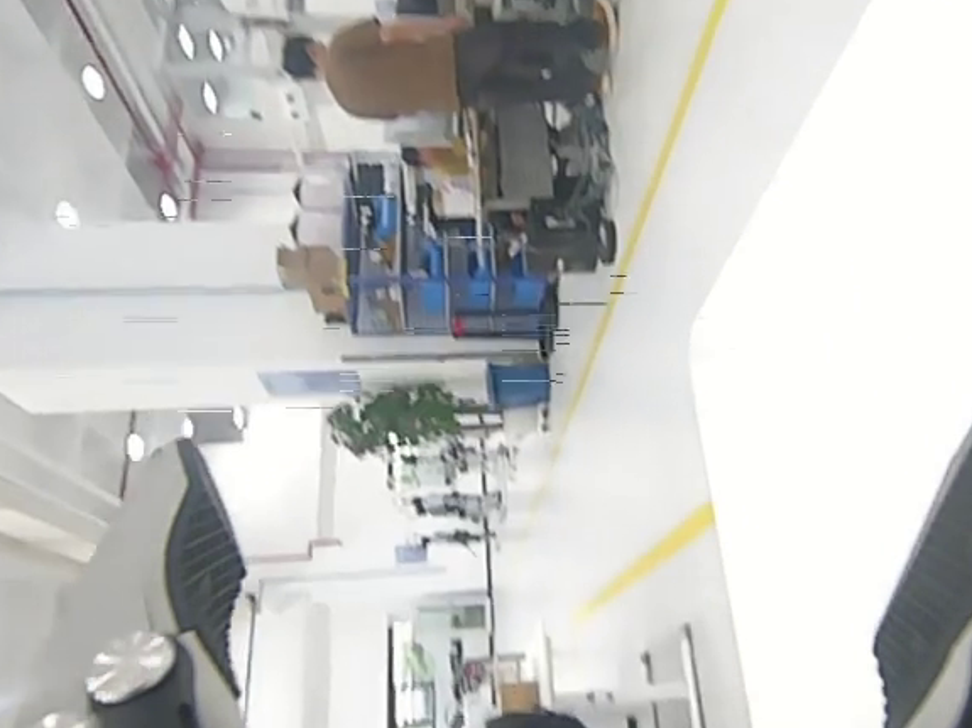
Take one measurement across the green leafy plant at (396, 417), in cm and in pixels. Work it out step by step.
Physical span ≈ 111.7 cm
Endpoints: (332, 433), (457, 404)
Span in pixels = sqrt((457 - 332)^2 + (433 - 404)^2) = 128 px
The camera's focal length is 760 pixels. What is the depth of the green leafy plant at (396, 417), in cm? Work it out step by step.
Depth = focal length * physical span / span in pixels = 760 * 111.7 / 128 = 663.2 cm
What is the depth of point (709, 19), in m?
2.58
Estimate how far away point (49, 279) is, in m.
5.11
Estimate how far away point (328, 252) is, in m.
5.33
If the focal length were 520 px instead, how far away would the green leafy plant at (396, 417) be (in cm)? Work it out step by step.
Depth = focal length * physical span / span in pixels = 520 * 111.7 / 128 = 453.8 cm
